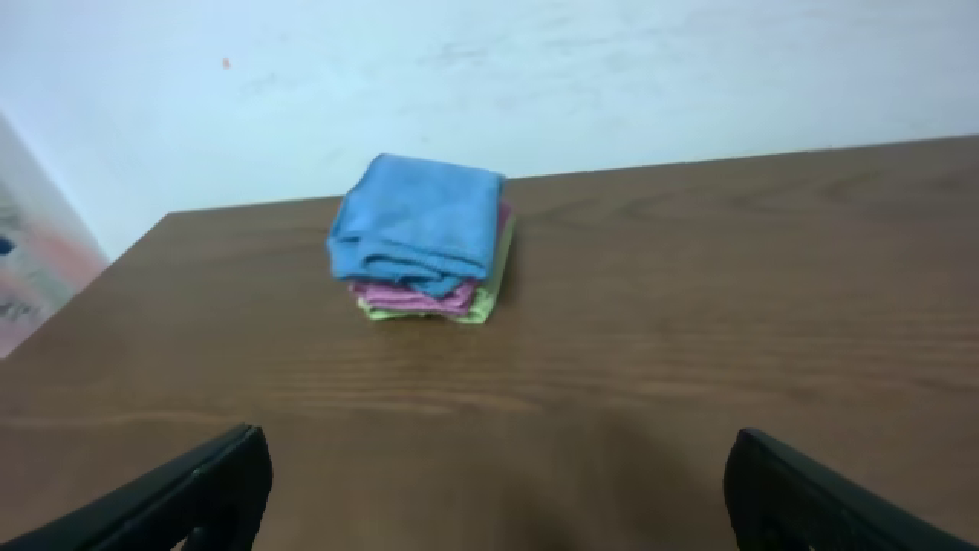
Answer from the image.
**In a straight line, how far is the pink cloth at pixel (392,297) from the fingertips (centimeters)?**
The gap is 31.6 cm.

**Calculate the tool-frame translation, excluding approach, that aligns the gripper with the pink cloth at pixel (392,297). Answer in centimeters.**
The gripper should go 8.2 cm left and 11.9 cm down.

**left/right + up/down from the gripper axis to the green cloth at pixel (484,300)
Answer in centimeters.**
Shift 0.8 cm left and 13.1 cm down.

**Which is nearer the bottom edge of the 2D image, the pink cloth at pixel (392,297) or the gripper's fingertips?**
The gripper's fingertips are nearer the bottom of the 2D image than the pink cloth at pixel (392,297).

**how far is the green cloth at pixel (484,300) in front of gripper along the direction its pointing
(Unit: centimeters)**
Still 29.7 cm.

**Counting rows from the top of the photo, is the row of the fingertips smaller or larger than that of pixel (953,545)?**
The row number is smaller for the fingertips.

